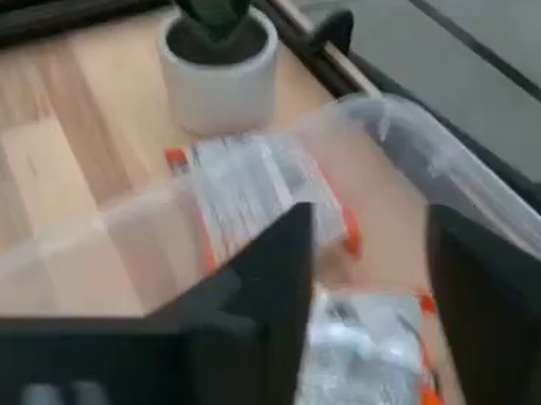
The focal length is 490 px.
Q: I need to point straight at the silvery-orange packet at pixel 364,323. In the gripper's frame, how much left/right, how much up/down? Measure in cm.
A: right by 1.0 and down by 10.9
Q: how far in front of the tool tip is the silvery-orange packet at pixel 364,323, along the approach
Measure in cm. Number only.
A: 9.4
